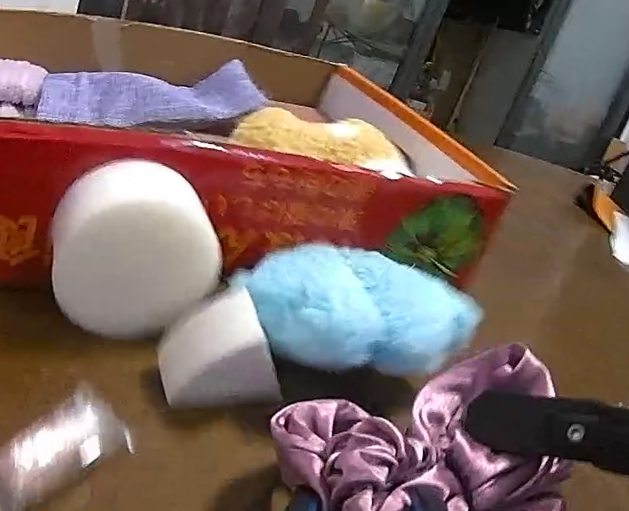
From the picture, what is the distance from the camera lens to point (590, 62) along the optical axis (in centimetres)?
239.2

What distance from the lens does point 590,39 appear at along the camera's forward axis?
232.2 cm

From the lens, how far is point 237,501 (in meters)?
0.174

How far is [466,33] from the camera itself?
10.681ft

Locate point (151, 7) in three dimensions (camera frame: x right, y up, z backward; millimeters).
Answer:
(-327, 500, -1155)

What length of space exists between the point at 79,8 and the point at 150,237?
1.801 m

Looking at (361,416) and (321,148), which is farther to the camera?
(321,148)

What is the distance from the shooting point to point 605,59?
2396 millimetres

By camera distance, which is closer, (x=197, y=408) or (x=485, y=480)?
(x=485, y=480)

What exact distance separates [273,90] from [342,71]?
0.175 feet

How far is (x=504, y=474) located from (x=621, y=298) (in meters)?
0.339

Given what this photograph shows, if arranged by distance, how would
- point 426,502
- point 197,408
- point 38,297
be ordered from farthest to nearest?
point 38,297 → point 197,408 → point 426,502

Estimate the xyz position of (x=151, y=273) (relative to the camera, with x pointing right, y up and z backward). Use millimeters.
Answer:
(-55, -5, -208)

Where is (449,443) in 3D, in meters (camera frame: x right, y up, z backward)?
(0.037, -0.051, -0.165)

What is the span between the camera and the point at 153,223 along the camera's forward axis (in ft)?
0.665

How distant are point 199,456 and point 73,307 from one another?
6.8cm

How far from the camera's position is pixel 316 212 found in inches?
10.31

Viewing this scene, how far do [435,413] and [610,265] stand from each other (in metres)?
0.396

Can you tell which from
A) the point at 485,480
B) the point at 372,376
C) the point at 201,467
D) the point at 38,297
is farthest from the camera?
the point at 372,376

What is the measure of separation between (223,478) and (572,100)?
2667 millimetres

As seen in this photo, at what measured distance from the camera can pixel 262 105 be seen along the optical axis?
0.363 m

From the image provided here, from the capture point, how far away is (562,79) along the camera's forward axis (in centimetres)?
240.2

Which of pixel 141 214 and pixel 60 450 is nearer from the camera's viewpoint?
pixel 60 450
